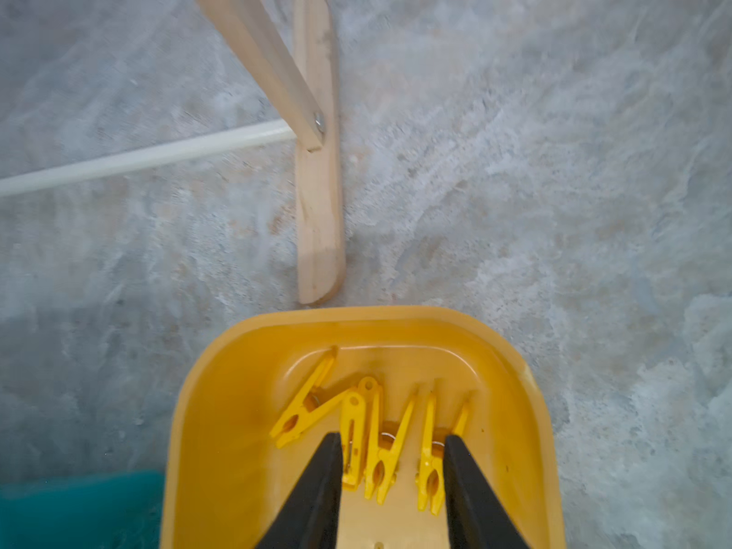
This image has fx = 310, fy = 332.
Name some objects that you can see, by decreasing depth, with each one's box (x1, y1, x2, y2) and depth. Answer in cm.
- yellow clothespin: [269, 347, 349, 448]; 18.4 cm
- wooden rack stand: [197, 0, 345, 304]; 18.4 cm
- yellow clothespin: [417, 390, 469, 516]; 17.1 cm
- yellow plastic bin: [161, 307, 565, 549]; 16.3 cm

